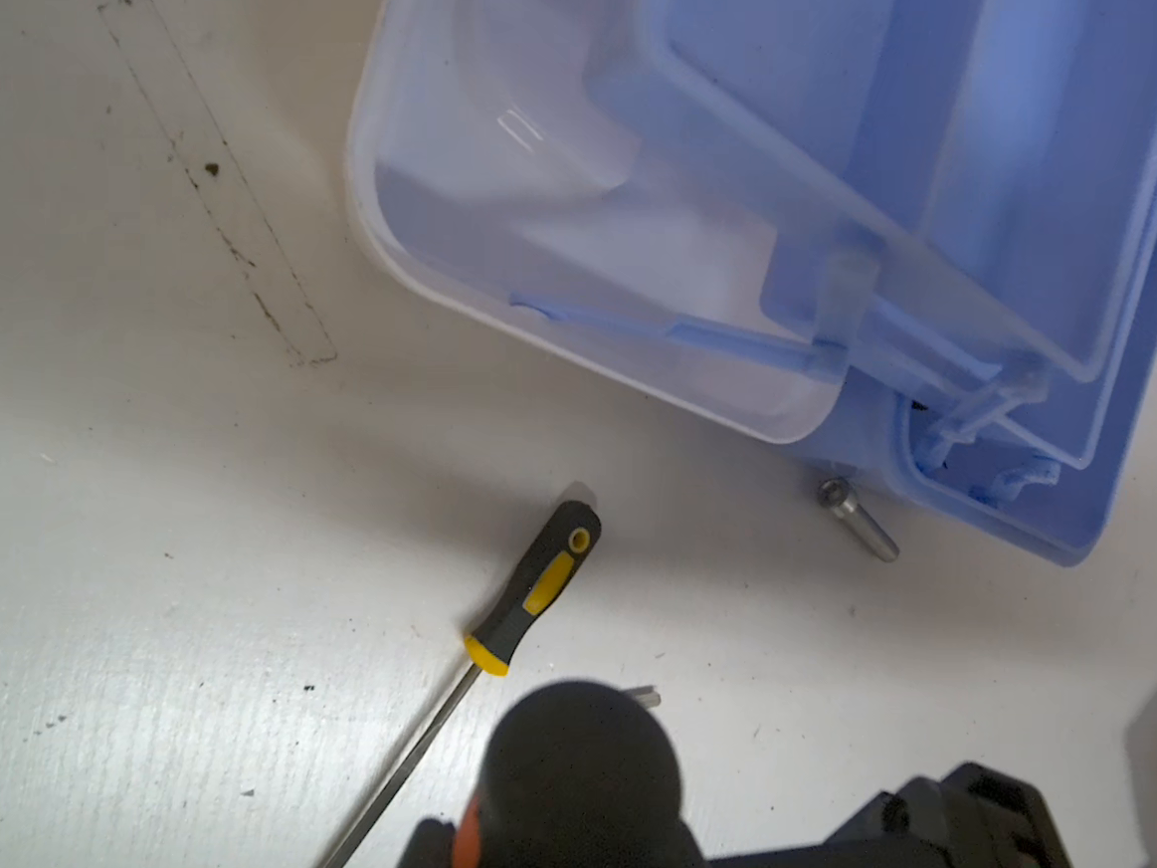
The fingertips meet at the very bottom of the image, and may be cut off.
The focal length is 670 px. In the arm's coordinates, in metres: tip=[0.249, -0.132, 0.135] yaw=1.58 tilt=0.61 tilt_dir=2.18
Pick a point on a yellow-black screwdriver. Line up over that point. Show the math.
Yellow-black screwdriver: pixel (535, 586)
Where the gripper would land: (335, 608)
Offset right in the image ≈ 0.061 m
Offset up in the image ≈ 0.000 m
Image right, in the arm's axes = (cos(yaw), sin(yaw)) = (cos(1.58), sin(1.58)) = (-0.009, 1.000)
Image up, in the arm's axes = (-sin(yaw), cos(yaw)) = (-1.000, -0.009)
Move = offset right * image right + offset up * image up = 0.061 * (-0.009, 1.000) + 0.000 * (-1.000, -0.009) = (-0.001, 0.061) m
Target = tip + move = (0.249, -0.132) + (-0.001, 0.061) = (0.248, -0.071) m
Distance to move = sqrt((-0.001)^2 + 0.061^2) = 0.061 m
Lined up before moving (within 0.02 m)? 0.061 >= 0.02, so no
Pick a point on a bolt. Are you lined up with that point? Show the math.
Bolt: pixel (856, 519)
Where the gripper would land: (335, 608)
Offset right in the image ≈ 0.226 m
Offset up in the image ≈ 0.005 m
Image right, in the arm's axes = (cos(yaw), sin(yaw)) = (cos(1.58), sin(1.58)) = (-0.009, 1.000)
Image up, in the arm's axes = (-sin(yaw), cos(yaw)) = (-1.000, -0.009)
Move = offset right * image right + offset up * image up = 0.226 * (-0.009, 1.000) + 0.005 * (-1.000, -0.009) = (-0.007, 0.226) m
Target = tip + move = (0.249, -0.132) + (-0.007, 0.226) = (0.242, 0.094) m
Distance to move = sqrt((-0.007)^2 + 0.226^2) = 0.226 m
Lined up (within 0.02 m)? 0.226 >= 0.02, so no
